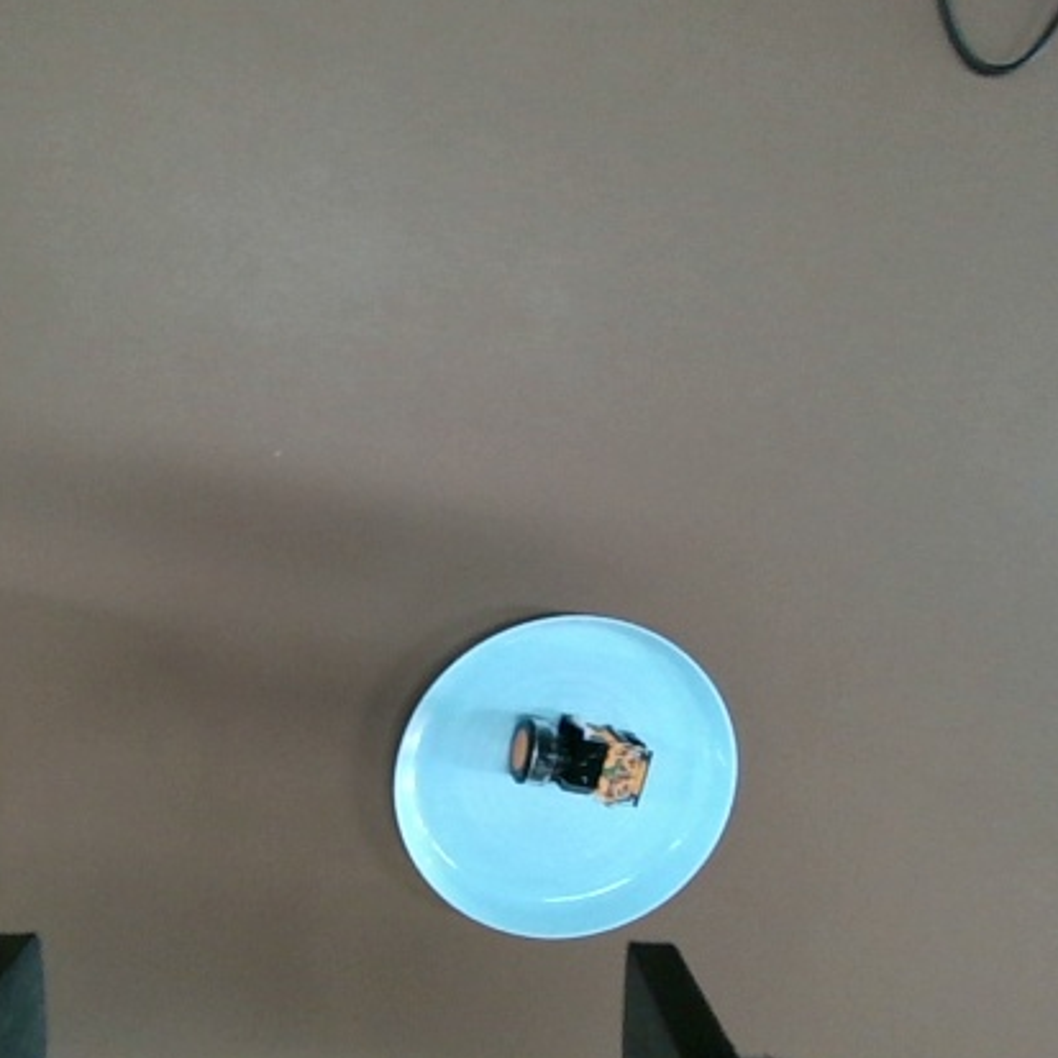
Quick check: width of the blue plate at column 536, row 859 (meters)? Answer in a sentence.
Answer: The span of the blue plate at column 536, row 859 from edge to edge is 0.185 m.
